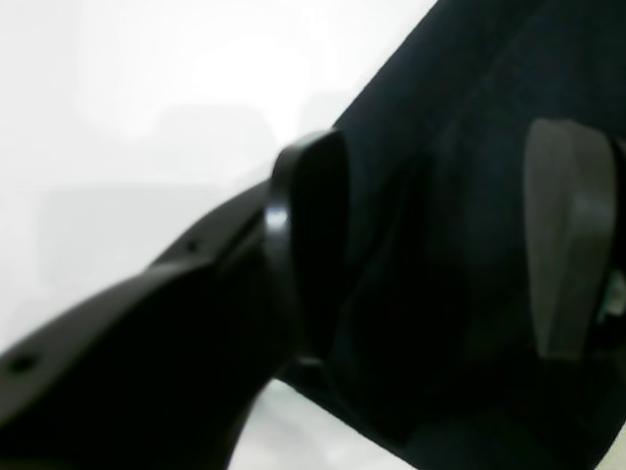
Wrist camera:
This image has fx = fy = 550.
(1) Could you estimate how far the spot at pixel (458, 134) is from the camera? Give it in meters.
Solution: around 0.184 m
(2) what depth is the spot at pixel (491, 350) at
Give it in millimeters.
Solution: around 193 mm
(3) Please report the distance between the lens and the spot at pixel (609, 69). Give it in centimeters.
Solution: around 18.1 cm
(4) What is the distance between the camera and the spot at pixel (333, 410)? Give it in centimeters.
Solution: around 19.8 cm
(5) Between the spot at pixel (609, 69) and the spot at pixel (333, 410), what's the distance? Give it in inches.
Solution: around 6.2 in
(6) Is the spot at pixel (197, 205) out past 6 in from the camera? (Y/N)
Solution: Y
